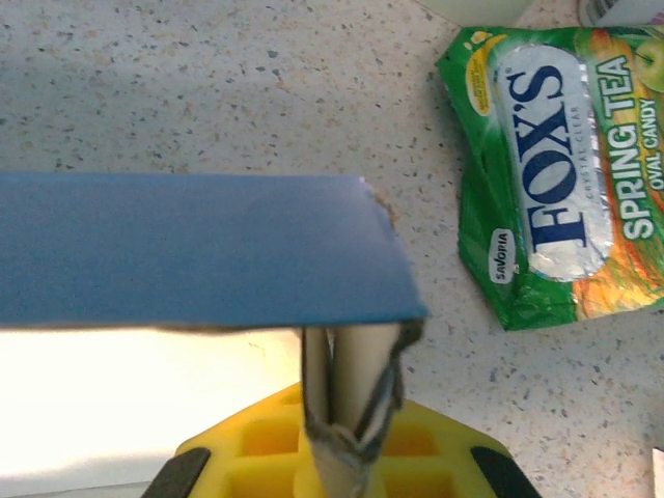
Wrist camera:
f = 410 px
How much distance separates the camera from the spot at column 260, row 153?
About 16.8 centimetres.
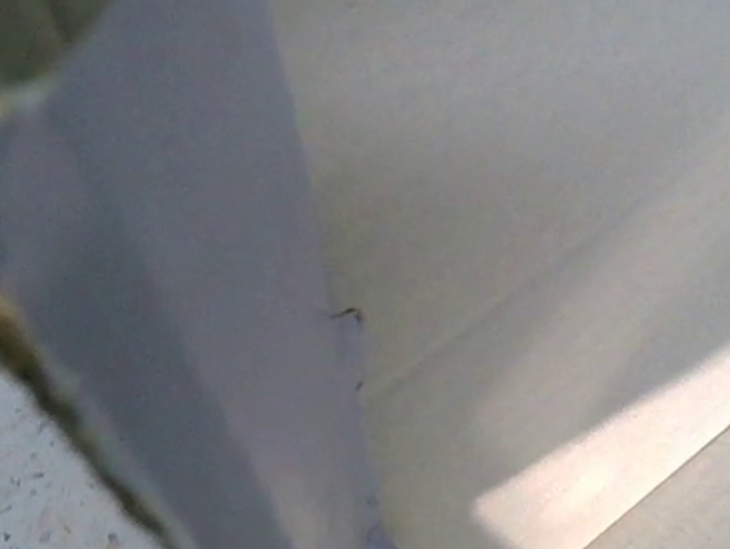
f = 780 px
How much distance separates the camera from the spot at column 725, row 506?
About 14.0 centimetres.
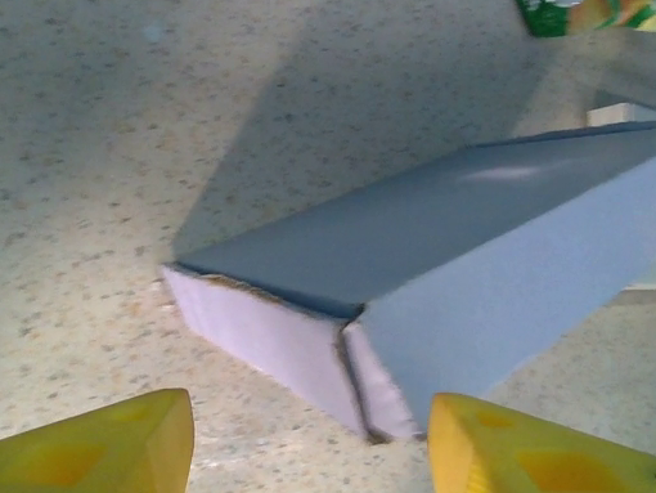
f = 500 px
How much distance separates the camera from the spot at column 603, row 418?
About 39.6 centimetres.
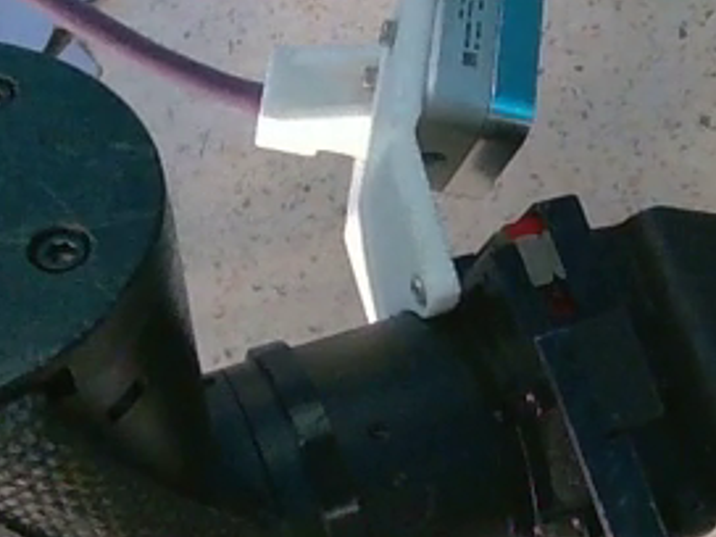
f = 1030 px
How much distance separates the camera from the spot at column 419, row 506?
About 17.2 centimetres.
